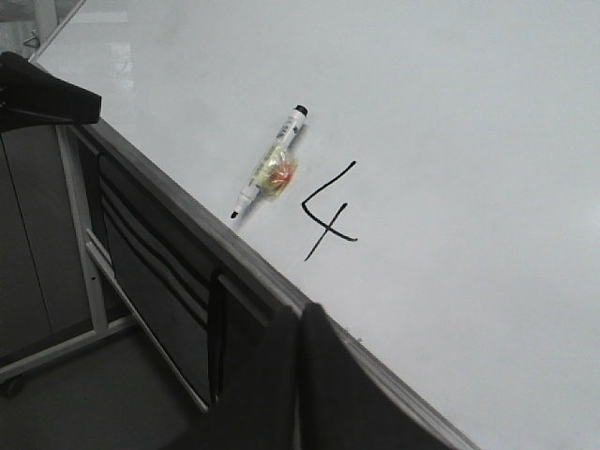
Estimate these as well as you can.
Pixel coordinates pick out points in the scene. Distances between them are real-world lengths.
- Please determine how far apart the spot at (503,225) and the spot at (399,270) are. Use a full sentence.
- The spot at (503,225) and the spot at (399,270) are 3.2 inches apart.
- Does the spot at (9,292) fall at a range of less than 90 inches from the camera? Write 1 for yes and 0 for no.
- 1
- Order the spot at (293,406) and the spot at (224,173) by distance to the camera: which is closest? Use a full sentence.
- Checking the spot at (293,406) against the spot at (224,173), the one with less depth is the spot at (293,406).
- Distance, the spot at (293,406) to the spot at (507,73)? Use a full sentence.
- Measured point to point, the spot at (293,406) and the spot at (507,73) are 15.0 inches apart.
